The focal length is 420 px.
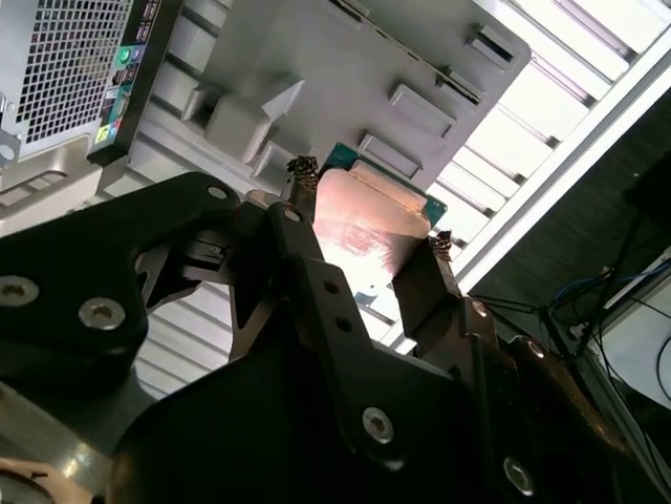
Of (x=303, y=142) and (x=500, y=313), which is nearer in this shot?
(x=303, y=142)

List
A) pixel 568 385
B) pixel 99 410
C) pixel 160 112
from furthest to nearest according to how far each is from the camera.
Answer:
pixel 160 112 > pixel 568 385 > pixel 99 410

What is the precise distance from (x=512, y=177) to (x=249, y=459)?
372mm

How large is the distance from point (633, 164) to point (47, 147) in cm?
137.6

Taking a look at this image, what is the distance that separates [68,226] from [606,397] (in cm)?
129.3

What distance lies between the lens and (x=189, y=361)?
0.524m

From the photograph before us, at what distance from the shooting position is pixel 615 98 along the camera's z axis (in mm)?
331

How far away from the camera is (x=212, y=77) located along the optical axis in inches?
13.83

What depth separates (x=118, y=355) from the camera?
0.060 metres

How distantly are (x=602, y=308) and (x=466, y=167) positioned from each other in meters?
0.995

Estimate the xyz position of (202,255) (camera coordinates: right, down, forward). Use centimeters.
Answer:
(-3.2, 0.1, 10.3)

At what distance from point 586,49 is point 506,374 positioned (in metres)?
0.331

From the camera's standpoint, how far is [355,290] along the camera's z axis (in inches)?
6.20

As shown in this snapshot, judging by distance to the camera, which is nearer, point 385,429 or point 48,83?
point 385,429

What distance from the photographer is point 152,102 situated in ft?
1.226

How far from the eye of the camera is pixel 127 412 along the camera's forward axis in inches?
2.43

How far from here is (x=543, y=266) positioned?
1.347 meters

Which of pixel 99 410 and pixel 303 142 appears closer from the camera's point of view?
pixel 99 410

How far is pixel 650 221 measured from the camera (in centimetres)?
120.8

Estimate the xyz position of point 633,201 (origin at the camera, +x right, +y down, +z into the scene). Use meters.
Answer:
(0.871, -0.142, 1.194)

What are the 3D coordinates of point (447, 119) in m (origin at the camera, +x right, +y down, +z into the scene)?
(0.091, -0.105, 0.334)

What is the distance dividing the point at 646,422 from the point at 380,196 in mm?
1942

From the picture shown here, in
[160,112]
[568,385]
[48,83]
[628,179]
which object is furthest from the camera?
[628,179]
